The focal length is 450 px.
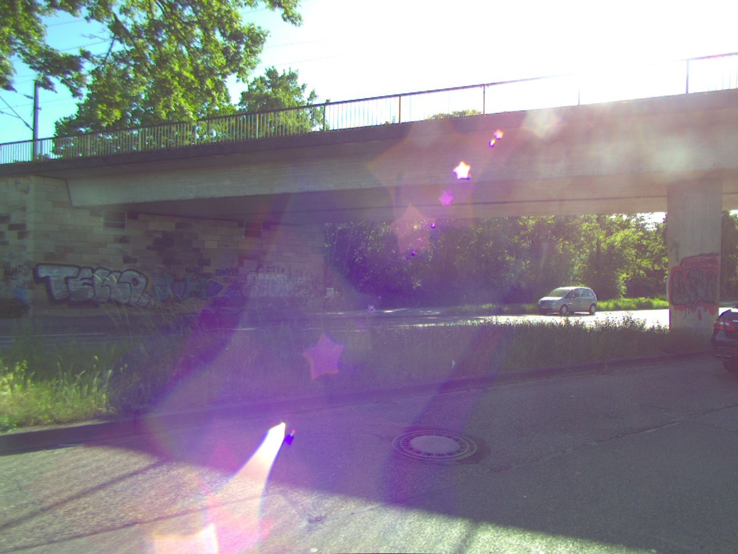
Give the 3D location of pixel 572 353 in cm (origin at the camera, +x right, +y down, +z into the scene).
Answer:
(351, 126, 763)

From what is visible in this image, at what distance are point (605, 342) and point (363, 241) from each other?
23808 millimetres

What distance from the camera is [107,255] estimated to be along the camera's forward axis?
20363mm

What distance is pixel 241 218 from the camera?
23.0 meters

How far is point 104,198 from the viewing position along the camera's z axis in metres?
19.1

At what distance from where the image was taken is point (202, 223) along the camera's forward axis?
2214cm

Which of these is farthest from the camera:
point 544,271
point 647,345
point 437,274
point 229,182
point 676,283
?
point 544,271

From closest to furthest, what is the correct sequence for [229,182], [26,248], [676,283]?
[676,283]
[229,182]
[26,248]

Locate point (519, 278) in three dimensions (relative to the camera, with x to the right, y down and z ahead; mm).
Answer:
(12379, 101, 36731)

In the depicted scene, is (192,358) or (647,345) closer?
(192,358)

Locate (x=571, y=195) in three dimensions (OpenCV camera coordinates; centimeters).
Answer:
(754, -290, 1657)

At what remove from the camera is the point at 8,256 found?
19.6 meters

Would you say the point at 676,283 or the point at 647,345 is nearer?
the point at 647,345

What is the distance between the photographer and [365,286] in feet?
102

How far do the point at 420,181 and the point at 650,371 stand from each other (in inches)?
356

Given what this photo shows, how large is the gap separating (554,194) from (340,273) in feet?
56.2

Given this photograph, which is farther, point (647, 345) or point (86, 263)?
point (86, 263)

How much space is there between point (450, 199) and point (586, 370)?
36.8 feet

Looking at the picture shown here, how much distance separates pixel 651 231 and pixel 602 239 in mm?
17199

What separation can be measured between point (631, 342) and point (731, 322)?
2.52 meters

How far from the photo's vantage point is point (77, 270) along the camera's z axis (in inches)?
783

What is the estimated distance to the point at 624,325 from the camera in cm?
906

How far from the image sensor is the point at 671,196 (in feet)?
43.3
